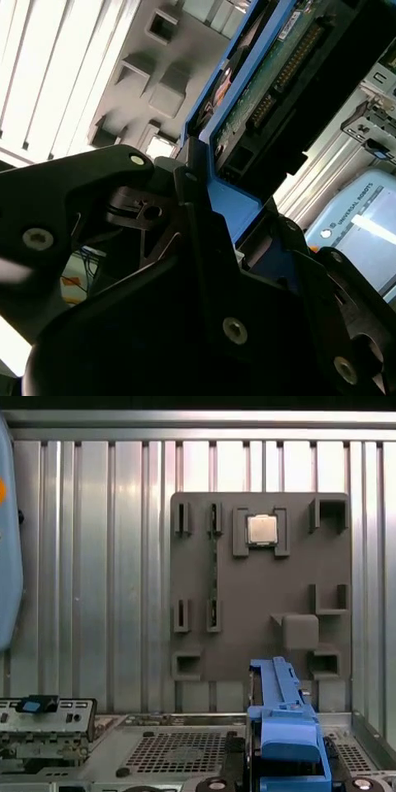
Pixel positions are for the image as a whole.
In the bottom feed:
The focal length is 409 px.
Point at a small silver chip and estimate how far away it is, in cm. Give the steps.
Location: (260, 530)
Opposite edges: (262, 515), (262, 546)
Span in pixels = 546 - 515 = 31 px
Actual span ≈ 3.5 cm
Distance from the camera = focal length × actual span / span in pixels = 409 × 3.5 / 31 = 46.2 cm
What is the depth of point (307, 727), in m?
0.127
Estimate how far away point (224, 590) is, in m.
0.465
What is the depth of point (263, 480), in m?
0.479
